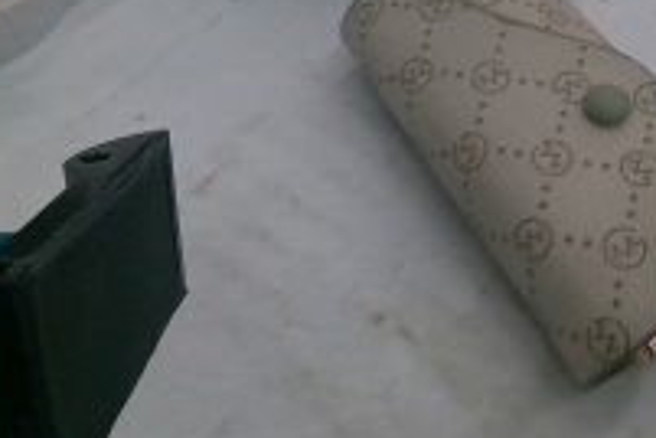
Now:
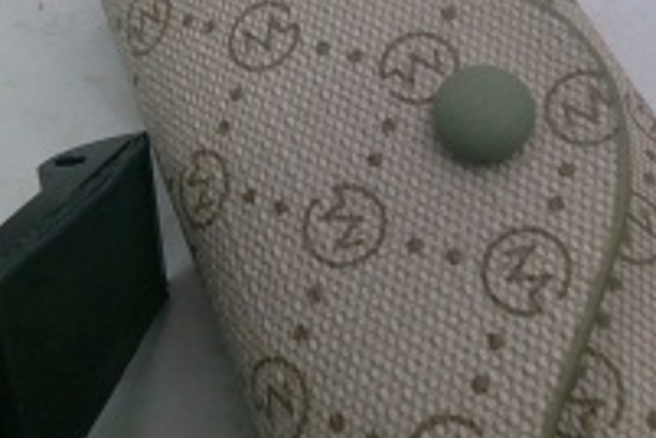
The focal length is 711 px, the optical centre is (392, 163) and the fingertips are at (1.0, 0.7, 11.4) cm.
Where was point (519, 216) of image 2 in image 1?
[632, 146]
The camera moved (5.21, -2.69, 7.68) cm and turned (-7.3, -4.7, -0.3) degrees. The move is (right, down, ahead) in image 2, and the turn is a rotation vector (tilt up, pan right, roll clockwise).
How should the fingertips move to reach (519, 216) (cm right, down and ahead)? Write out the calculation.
Same point in image 1: (632, 146)
Lens distortion: small
Corrected for the turn = (632, 146) rotated by (7.3, 4.7, 0.3) degrees = (703, 54)
Parallax in x = 703 - 519 = 184 px
Pixels from centre = 703 - 392 = 311 px
Depth = (focal length * move right - pixels from centre * move ahead) / parallax = (711 * 5.21 - 311 * 7.68) / 184 = (3704.31 - 2388.48) / 184 = 1315.83 / 184 = 7.2 cm
Right of the camera = (x - centre x) * depth / focal length = (519 - 392) * 7.2 / 711 = 1.3 cm
Down from the camera = (y - centre y) * depth / focal length = (216 - 163) * 7.2 / 711 = 0.5 cm
From the fingertips = (right, down, depth) - fingertips = (1.3, 0.5, 7.2) - (1.0, 0.7, 11.4) = (0.3, -0.2, -4.2) cm
Between the fingers? maybe
